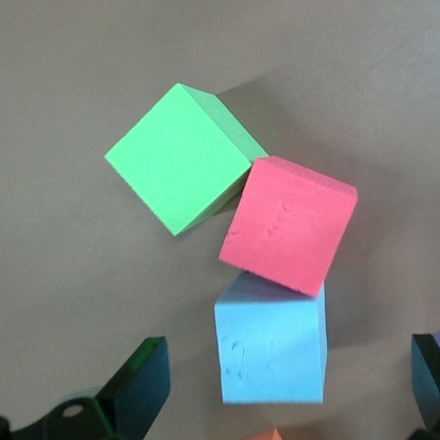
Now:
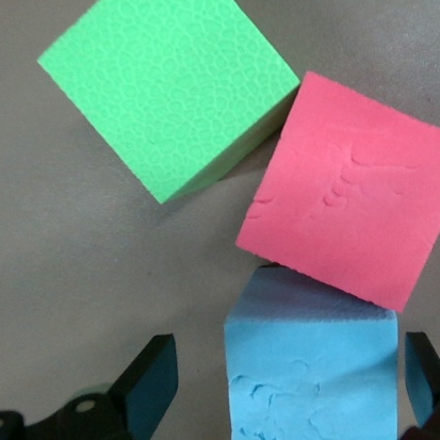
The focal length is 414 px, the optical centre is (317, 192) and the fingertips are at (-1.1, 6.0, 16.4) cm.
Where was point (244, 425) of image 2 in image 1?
[228, 367]
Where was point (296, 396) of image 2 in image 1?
[258, 349]
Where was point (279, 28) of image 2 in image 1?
[250, 115]
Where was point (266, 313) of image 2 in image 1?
[239, 299]
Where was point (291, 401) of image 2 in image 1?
[255, 352]
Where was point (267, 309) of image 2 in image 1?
[241, 297]
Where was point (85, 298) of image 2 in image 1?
[127, 296]
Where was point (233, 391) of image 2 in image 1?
[221, 347]
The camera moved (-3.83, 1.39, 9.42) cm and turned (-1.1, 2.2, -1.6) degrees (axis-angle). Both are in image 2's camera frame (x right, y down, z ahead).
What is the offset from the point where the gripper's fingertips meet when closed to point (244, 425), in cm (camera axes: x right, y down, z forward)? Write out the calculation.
In image 1: (228, 367)
Lens distortion: small
With the camera's turn undone = (228, 367) rotated by (1.1, -2.2, 1.6) degrees = (207, 357)
Disparity in y = 357 - 425 = -68 px
Pixels from centre = 357 - 192 = 165 px
Depth = (focal length * move down - pixels from centre * move ahead) / disparity = (414 * 1.39 - 165 * 9.42) / (-68) = (575.46 - 1554.3) / (-68) = -978.84 / (-68) = 14.4 cm
Right of the camera = (x - centre x) * depth / focal length = (244 - 317) * 14.4 / 414 = -2.5 cm
Down from the camera = (y - centre y) * depth / focal length = (425 - 192) * 14.4 / 414 = 8.1 cm
Offset = (right, down, depth) - fingertips = (-2.5, 8.1, 14.4) - (-1.1, 6.0, 16.4) = (-1.4, 2.1, -2.0) cm
Is that point where the fingertips would close? no
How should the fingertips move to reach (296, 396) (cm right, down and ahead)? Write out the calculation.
In image 1: (258, 349)
Lens distortion: small
With the camera's turn undone = (258, 349) rotated by (1.1, -2.2, 1.6) degrees = (238, 339)
Disparity in x = 238 - 296 = -58 px
Pixels from centre = 238 - 317 = -79 px
Depth = (focal length * move right - pixels from centre * move ahead) / disparity = (414 * (-3.83) - (-79) * 9.42) / (-58) = (-1585.62 - (-744.18)) / (-58) = -841.44 / (-58) = 14.5 cm
Right of the camera = (x - centre x) * depth / focal length = (296 - 317) * 14.5 / 414 = -0.7 cm
Down from the camera = (y - centre y) * depth / focal length = (396 - 192) * 14.5 / 414 = 7.1 cm
Offset = (right, down, depth) - fingertips = (-0.7, 7.1, 14.5) - (-1.1, 6.0, 16.4) = (0.4, 1.1, -1.9) cm
Is that point where the fingertips would close? maybe
